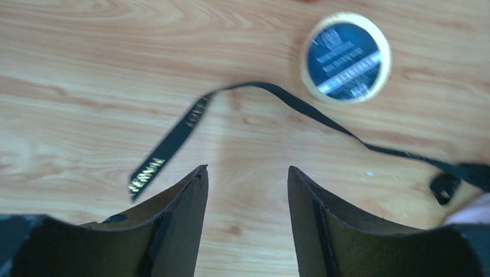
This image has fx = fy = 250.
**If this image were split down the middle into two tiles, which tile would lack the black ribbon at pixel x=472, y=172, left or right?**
left

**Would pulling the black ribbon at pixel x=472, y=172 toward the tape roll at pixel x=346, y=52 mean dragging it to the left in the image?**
yes

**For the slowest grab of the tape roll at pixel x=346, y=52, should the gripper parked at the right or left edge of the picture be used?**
left

